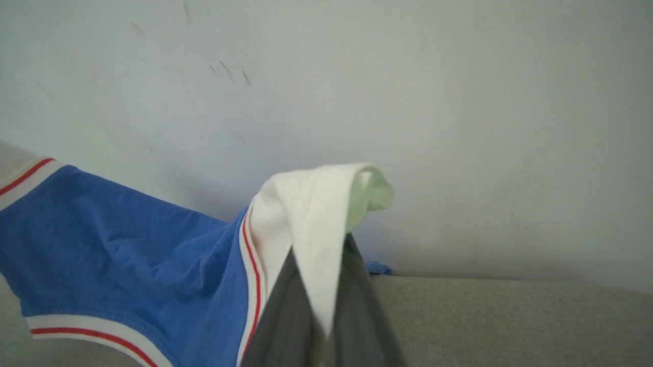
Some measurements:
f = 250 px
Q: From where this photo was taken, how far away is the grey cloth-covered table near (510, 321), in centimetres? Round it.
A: Roughly 21 centimetres.
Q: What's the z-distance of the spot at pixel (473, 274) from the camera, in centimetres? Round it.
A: Roughly 33 centimetres.
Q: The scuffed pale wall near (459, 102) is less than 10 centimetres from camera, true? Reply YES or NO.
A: NO.
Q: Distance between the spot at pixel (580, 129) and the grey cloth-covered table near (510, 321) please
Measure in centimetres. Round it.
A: Roughly 17 centimetres.
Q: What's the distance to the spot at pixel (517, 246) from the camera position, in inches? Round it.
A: Roughly 11 inches.
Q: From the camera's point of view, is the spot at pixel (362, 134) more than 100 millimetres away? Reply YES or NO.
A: YES.
